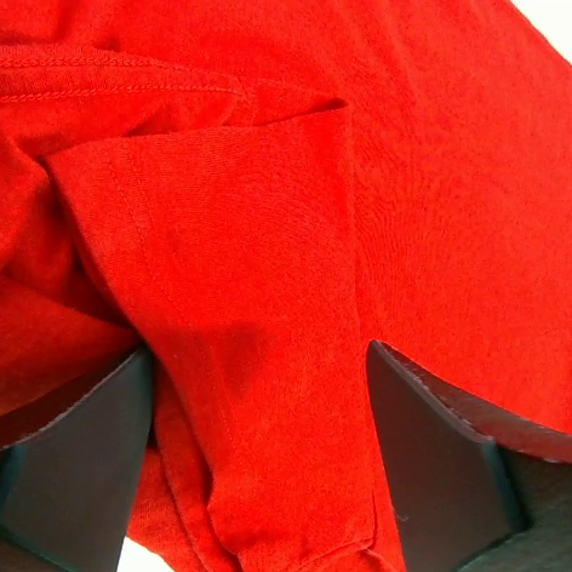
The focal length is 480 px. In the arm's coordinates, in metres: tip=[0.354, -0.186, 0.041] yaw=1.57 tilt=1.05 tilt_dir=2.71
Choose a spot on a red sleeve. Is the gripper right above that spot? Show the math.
Red sleeve: at (240, 304)
Where the gripper would land: (219, 348)
Offset right in the image ≈ 0.009 m
Offset up in the image ≈ 0.016 m
Image right, in the arm's axes = (cos(yaw), sin(yaw)) = (cos(1.57), sin(1.57)) = (0.001, 1.000)
Image up, in the arm's axes = (-sin(yaw), cos(yaw)) = (-1.000, 0.001)
Move = offset right × image right + offset up × image up = 0.009 × (0.001, 1.000) + 0.016 × (-1.000, 0.001) = (-0.016, 0.009) m
New position = tip + move = (0.354, -0.186) + (-0.016, 0.009) = (0.338, -0.177) m
Length of the move = √((-0.016)² + 0.009²) = 0.018 m
Lined up (within 0.02 m)? 0.018 < 0.02, so yes
